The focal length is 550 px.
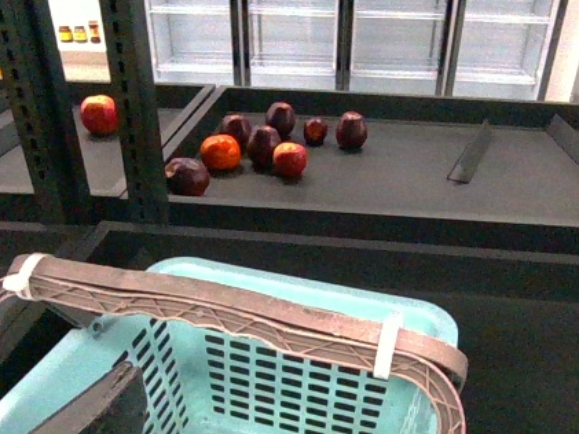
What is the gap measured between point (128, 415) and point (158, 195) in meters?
0.830

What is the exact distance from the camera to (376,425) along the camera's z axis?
52.2 cm

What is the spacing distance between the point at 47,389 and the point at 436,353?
0.293 meters

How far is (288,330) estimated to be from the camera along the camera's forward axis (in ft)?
0.890

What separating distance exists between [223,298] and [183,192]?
33.26 inches

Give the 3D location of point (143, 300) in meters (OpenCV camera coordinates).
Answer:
(-0.080, 0.046, 0.304)

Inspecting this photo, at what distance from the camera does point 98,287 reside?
313 millimetres

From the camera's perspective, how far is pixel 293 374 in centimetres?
53.2

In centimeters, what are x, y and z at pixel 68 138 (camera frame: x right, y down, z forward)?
(-34.3, -12.1, 87.9)

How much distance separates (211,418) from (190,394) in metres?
0.040

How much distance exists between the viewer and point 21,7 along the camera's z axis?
0.766 metres

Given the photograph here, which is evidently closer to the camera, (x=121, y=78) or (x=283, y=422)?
(x=283, y=422)

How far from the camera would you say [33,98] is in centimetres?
80.4

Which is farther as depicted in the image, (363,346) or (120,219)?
(120,219)

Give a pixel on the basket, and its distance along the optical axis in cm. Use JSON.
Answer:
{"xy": [288, 394], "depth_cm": 54.5}

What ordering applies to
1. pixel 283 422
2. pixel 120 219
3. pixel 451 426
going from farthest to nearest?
1. pixel 120 219
2. pixel 283 422
3. pixel 451 426

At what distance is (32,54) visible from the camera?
0.792m

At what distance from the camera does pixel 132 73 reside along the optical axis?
764 mm
